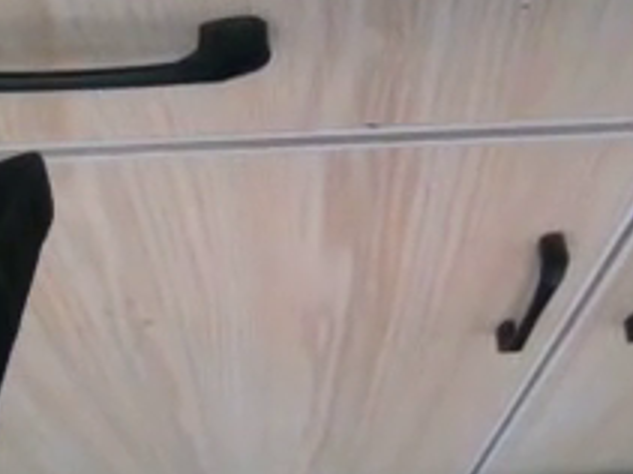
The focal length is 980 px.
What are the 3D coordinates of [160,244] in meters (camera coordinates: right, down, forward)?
(-0.064, 0.003, 0.426)

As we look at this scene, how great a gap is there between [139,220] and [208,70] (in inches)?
4.78

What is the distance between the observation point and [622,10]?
0.30 m

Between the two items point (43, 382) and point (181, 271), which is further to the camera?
point (43, 382)

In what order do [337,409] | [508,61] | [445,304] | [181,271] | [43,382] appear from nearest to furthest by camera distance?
[508,61] → [181,271] → [445,304] → [43,382] → [337,409]

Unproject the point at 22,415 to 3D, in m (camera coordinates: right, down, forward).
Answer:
(-0.175, 0.108, 0.617)

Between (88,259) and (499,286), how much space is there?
19.6 centimetres

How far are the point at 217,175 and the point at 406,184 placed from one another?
0.07 meters

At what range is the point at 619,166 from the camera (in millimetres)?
390

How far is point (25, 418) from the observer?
2.045ft

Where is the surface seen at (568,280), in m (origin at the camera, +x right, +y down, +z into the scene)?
(0.126, 0.021, 0.487)

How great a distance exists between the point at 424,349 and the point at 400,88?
254mm

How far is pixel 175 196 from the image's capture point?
1.277 ft

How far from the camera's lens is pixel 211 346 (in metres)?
0.53

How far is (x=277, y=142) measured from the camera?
0.36 meters

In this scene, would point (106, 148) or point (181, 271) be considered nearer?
point (106, 148)

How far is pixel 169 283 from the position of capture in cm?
46.1

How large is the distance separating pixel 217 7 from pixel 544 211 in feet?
0.61

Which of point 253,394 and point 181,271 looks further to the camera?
point 253,394

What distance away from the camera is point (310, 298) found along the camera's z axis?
1.595ft

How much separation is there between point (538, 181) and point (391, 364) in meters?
0.21

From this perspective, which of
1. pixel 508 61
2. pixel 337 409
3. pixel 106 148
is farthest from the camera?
pixel 337 409

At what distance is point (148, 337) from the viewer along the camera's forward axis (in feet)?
1.70
